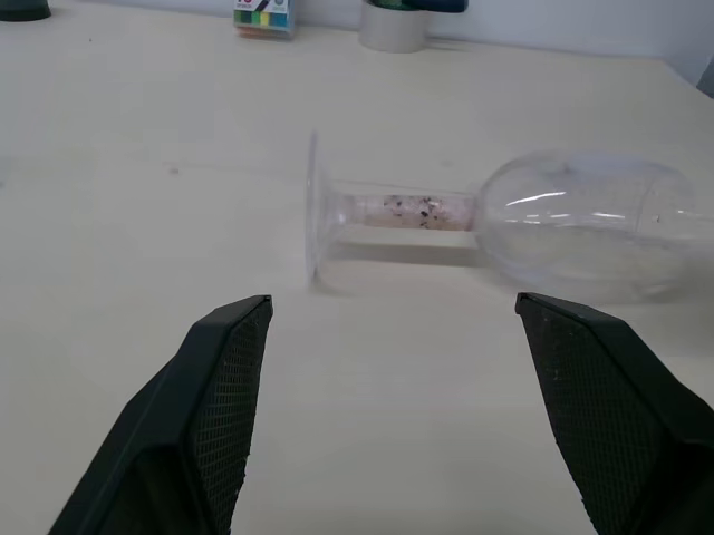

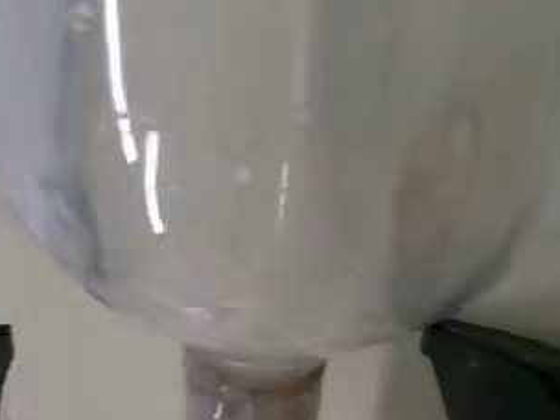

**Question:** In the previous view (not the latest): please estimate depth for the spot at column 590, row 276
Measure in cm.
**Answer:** 22.4 cm or so.

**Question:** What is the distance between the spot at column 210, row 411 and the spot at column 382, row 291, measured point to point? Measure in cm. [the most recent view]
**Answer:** About 2.6 cm, straight-line.

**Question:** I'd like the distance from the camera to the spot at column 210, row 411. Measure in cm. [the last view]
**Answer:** The depth is 9.0 cm.

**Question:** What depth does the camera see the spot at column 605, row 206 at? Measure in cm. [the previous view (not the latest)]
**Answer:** The depth is 19.5 cm.

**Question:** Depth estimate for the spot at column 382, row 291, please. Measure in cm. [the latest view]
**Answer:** The camera is 9.0 cm from the spot at column 382, row 291.

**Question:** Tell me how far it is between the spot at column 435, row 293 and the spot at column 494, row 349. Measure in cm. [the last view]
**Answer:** Straight line: 1.0 cm.

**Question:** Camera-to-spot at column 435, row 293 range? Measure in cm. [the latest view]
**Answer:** Roughly 9.4 cm from the viewpoint.

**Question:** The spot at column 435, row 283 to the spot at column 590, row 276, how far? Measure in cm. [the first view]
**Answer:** Straight line: 8.1 cm.

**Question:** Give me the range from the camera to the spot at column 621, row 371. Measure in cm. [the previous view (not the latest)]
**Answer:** Close to 6.6 cm.

